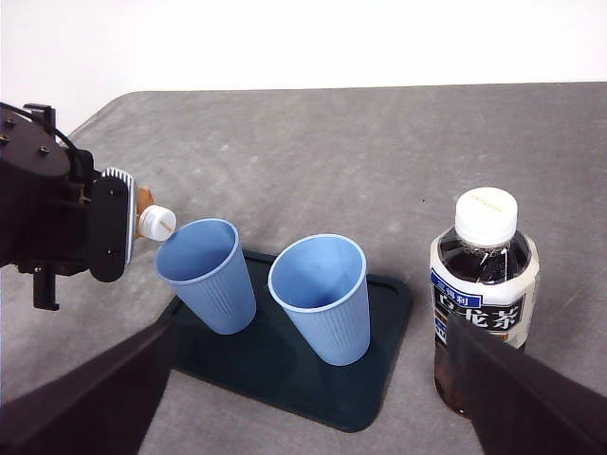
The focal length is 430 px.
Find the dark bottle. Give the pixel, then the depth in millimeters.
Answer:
(484, 295), 236 millimeters

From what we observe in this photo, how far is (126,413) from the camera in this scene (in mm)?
95

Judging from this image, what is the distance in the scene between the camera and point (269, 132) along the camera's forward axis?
73.1 centimetres

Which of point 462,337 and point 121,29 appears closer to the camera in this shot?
point 462,337

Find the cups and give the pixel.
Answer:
[204,275]

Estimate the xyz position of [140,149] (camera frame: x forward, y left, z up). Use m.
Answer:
(0.784, 0.311, 0.141)

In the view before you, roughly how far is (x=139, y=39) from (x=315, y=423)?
0.802 metres

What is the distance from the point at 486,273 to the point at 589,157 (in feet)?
1.294

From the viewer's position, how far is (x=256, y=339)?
1.438 feet

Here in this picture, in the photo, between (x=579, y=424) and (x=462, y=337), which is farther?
(x=462, y=337)

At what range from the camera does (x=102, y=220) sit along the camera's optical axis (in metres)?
0.304

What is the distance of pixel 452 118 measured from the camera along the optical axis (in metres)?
0.648

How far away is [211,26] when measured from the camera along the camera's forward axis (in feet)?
2.564

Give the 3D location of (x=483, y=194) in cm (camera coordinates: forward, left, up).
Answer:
(23.8, -9.6, 1.7)

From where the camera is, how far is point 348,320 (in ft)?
1.133

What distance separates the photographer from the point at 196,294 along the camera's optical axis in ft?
1.275

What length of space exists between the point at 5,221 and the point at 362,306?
0.259 meters

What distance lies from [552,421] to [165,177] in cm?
69.1

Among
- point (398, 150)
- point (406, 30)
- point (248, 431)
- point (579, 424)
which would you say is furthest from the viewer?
point (406, 30)
